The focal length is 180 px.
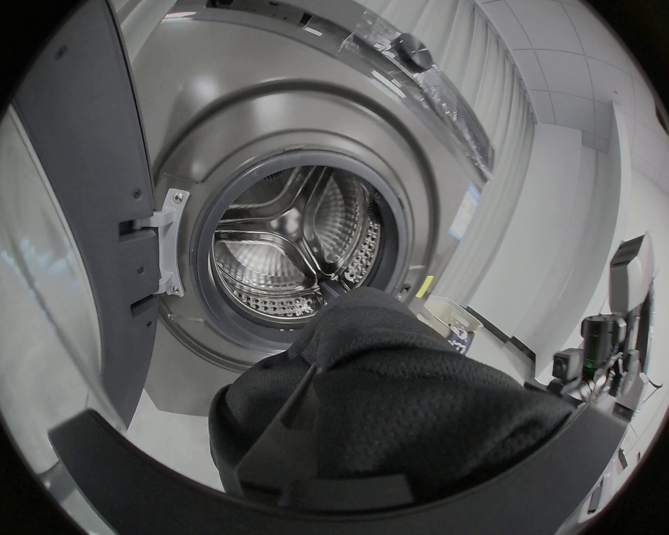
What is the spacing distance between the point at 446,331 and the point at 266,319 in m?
0.581

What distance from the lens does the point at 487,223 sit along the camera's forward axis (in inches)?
53.16

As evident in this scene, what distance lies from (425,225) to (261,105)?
291mm

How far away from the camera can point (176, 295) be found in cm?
18.7

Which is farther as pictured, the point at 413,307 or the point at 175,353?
the point at 413,307

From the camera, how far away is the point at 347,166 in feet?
0.633

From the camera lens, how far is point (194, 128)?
0.119 m

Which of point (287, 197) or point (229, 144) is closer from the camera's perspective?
point (229, 144)

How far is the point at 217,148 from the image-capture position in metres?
0.141

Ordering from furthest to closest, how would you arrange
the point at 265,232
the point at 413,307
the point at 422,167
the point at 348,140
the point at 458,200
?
the point at 265,232 > the point at 413,307 > the point at 458,200 > the point at 422,167 > the point at 348,140

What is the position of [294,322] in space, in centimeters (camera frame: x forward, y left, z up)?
(35.8, 8.0, -11.4)

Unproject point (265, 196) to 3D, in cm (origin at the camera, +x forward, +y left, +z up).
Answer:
(43.0, 17.6, 18.0)

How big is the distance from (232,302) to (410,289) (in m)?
0.335

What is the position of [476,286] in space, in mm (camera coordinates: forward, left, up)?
(1885, -1762, -237)

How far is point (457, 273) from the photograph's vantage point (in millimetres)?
1508

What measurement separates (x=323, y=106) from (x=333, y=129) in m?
0.029

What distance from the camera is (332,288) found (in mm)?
544

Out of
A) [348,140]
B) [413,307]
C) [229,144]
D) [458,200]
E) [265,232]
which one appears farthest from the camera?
[265,232]

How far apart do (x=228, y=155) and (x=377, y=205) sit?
0.223 metres

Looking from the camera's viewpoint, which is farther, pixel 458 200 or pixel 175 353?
pixel 458 200

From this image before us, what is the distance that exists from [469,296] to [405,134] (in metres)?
2.443

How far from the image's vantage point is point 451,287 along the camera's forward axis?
62.80 inches

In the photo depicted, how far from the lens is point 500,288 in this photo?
1.664 metres
